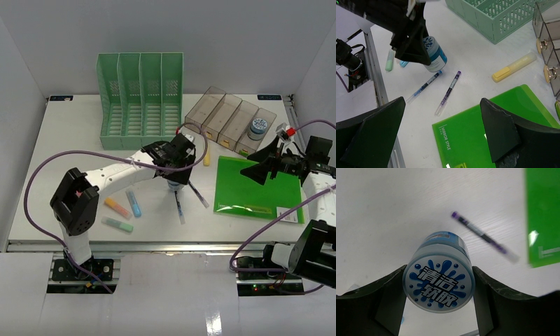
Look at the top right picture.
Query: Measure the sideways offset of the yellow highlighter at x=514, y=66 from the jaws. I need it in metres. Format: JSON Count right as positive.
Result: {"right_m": 0.171}
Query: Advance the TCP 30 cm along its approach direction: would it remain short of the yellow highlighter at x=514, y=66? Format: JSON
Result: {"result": false}
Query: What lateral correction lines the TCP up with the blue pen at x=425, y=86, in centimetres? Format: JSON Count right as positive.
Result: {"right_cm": -6.5}
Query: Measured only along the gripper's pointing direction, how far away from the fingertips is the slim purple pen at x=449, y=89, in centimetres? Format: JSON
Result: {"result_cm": 15.3}
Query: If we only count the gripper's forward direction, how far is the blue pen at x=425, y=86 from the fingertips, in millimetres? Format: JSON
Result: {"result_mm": 185}
